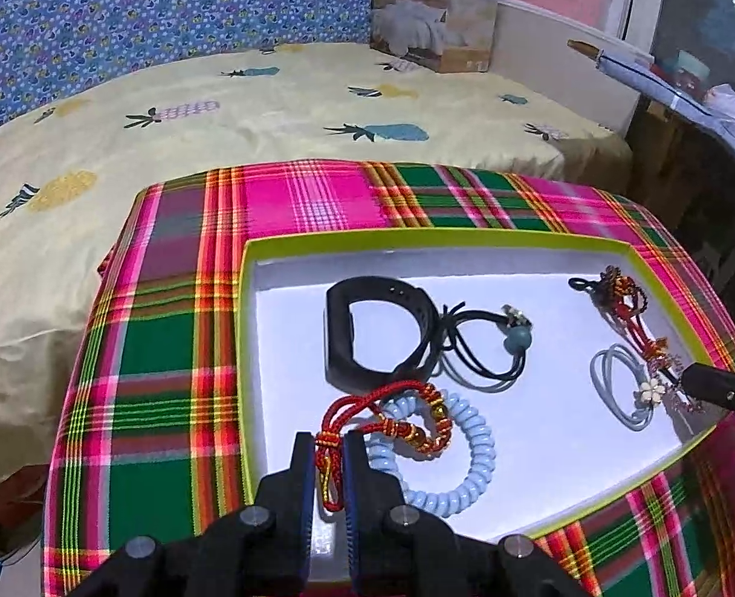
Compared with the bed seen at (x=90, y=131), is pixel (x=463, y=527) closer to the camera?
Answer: yes
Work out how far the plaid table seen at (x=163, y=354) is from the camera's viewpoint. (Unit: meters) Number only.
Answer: 0.154
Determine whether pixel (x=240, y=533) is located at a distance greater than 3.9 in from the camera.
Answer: no
